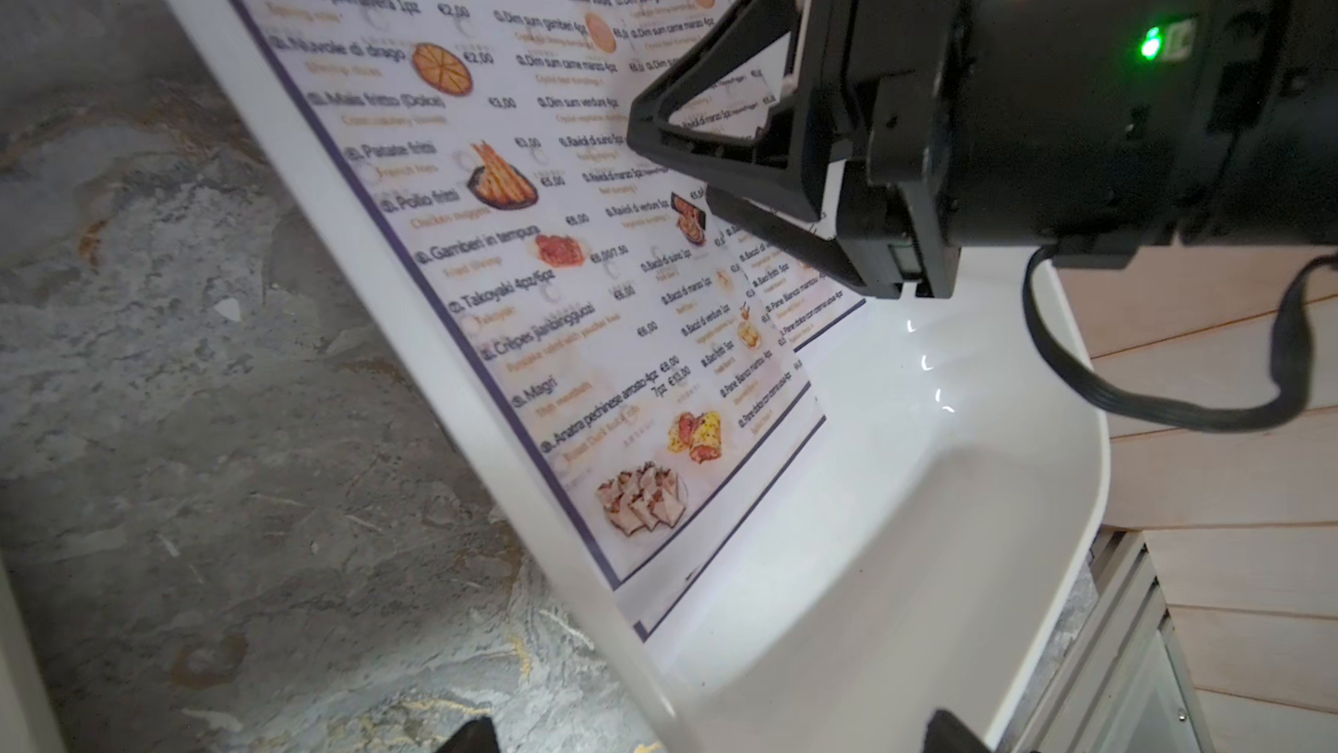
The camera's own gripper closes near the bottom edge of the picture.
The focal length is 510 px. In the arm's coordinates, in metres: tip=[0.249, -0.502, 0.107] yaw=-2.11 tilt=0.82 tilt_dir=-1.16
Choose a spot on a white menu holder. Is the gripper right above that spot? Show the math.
White menu holder: at (874, 606)
Spot straight below the gripper: (568, 651)
Gap right in the picture: about 0.140 m
Gap up in the picture: about 0.006 m
Picture right, in the arm's axes = (cos(yaw), sin(yaw)) = (cos(-2.11), sin(-2.11)) = (-0.513, -0.858)
Picture up, in the arm's axes = (-sin(yaw), cos(yaw)) = (0.858, -0.513)
Move = gap right * picture right + gap up * picture up = 0.140 * (-0.513, -0.858) + 0.006 * (0.858, -0.513) = (-0.067, -0.123) m
Goal = tip + move = (0.249, -0.502) + (-0.067, -0.123) = (0.182, -0.625) m
Length of the move = sqrt((-0.067)^2 + (-0.123)^2) = 0.140 m
Lined up (within 0.02 m)? 0.140 >= 0.02, so no
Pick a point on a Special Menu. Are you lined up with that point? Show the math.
Special Menu: at (628, 321)
Spot straight below the gripper: (568, 651)
Gap right in the picture: about 0.014 m
Gap up in the picture: about 0.110 m
Picture right, in the arm's axes = (cos(yaw), sin(yaw)) = (cos(-2.11), sin(-2.11)) = (-0.513, -0.858)
Picture up, in the arm's axes = (-sin(yaw), cos(yaw)) = (0.858, -0.513)
Move = gap right * picture right + gap up * picture up = 0.014 * (-0.513, -0.858) + 0.110 * (0.858, -0.513) = (0.087, -0.068) m
Goal = tip + move = (0.249, -0.502) + (0.087, -0.068) = (0.336, -0.570) m
Length of the move = sqrt(0.087^2 + (-0.068)^2) = 0.110 m
Lined up (within 0.02 m)? 0.110 >= 0.02, so no
